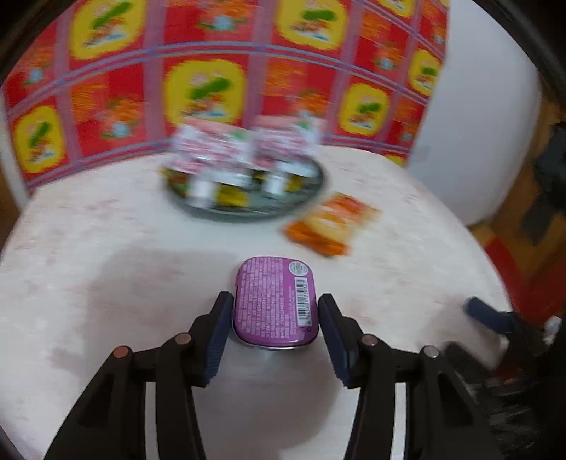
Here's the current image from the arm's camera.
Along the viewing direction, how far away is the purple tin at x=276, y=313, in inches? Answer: About 4.3 in.
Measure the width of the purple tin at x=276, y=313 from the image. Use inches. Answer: About 1.8 in.
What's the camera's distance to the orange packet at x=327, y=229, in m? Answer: About 0.161 m.
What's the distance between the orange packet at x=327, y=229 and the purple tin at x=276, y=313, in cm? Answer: About 8.0 cm.
